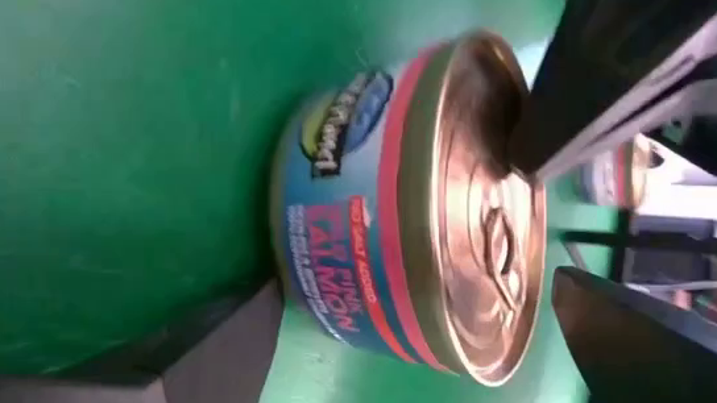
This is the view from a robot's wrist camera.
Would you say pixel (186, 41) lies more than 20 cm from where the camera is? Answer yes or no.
No.
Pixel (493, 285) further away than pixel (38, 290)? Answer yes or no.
Yes.
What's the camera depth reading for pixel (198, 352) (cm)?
6.8
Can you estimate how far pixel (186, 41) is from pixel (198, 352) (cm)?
6.1
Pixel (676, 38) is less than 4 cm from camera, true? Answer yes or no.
No.
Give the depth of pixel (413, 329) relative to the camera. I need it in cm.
8.8
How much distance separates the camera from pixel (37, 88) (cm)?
7.1
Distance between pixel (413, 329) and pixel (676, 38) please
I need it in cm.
8.3
